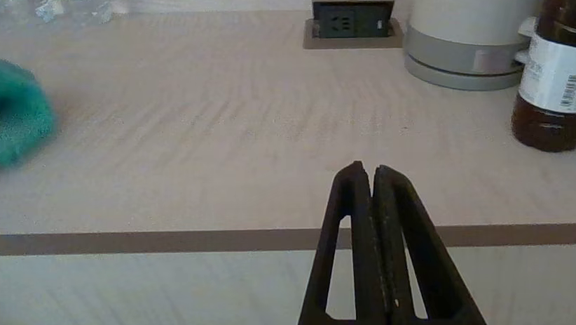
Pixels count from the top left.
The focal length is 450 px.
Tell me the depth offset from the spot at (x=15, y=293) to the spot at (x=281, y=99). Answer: It's 13.2 cm farther away.
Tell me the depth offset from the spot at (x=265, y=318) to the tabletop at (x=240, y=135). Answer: It's 7.4 cm farther away.
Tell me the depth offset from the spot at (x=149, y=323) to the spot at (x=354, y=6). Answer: It's 26.1 cm farther away.
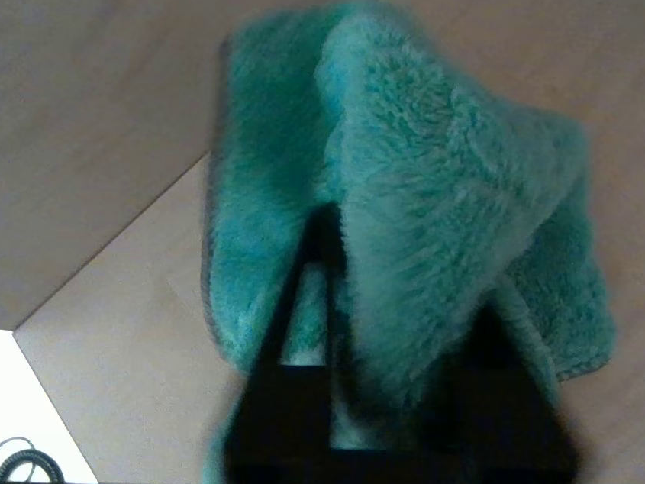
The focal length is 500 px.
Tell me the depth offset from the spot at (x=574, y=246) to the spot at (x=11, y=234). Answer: It's 3.7 cm farther away.
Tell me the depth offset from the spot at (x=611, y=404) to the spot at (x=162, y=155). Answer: It's 4.4 cm farther away.
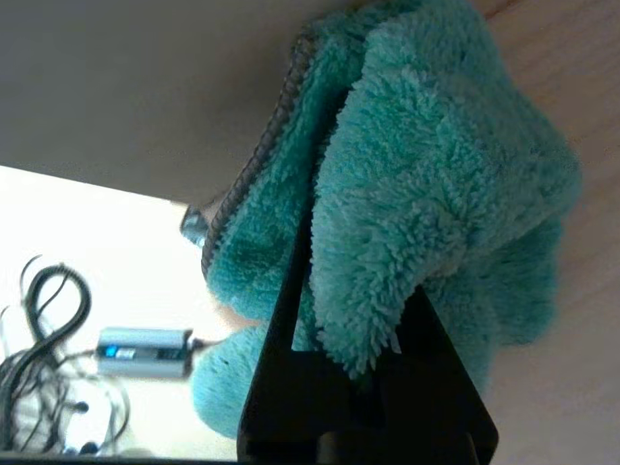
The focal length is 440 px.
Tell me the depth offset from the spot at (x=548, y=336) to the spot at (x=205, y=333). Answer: It's 3.5 cm farther away.
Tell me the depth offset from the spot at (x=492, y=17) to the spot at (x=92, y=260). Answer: It's 4.3 cm farther away.
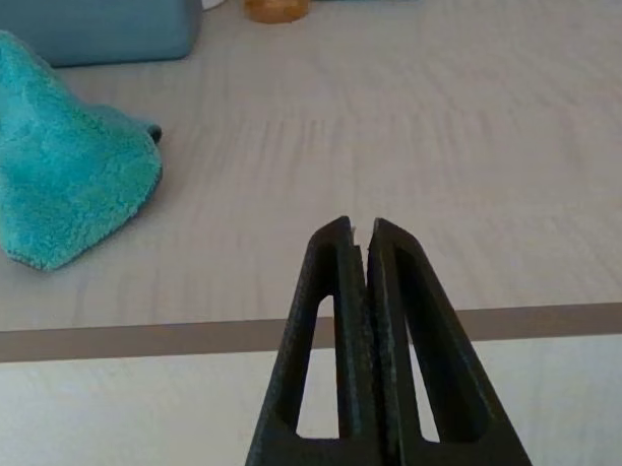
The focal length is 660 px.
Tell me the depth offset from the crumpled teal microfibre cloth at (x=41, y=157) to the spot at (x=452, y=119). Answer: It's 9.7 cm farther away.
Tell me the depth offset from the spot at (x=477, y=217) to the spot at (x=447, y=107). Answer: It's 10.6 cm farther away.
